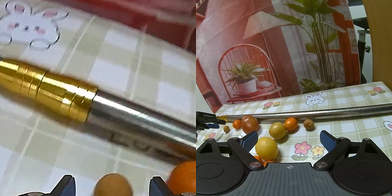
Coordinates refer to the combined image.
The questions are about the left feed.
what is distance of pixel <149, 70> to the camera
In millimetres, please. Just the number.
272
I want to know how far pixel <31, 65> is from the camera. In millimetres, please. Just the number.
205
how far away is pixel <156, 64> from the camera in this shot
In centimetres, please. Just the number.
28.2
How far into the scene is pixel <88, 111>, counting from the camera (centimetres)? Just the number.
19.6
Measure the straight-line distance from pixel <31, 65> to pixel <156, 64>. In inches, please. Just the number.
5.3
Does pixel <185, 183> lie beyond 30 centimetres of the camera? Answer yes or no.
No.
